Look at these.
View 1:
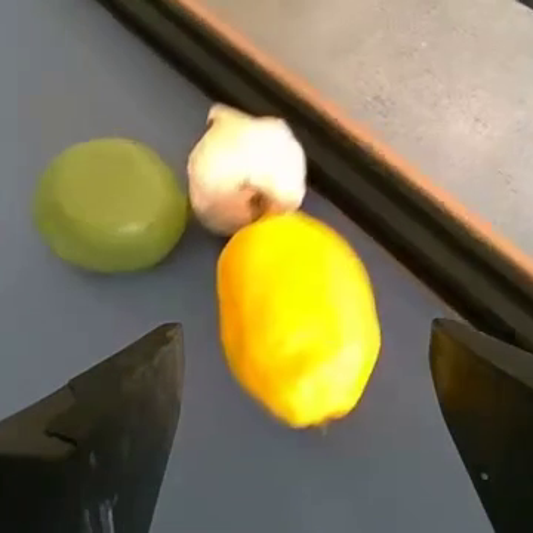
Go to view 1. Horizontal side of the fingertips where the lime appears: left
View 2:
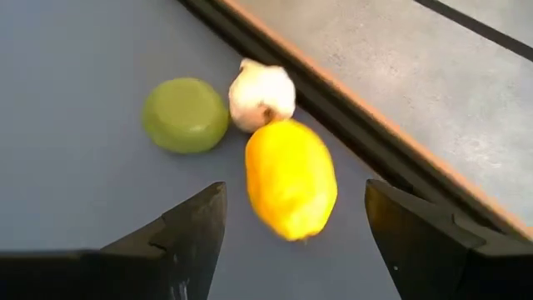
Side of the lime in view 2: left.
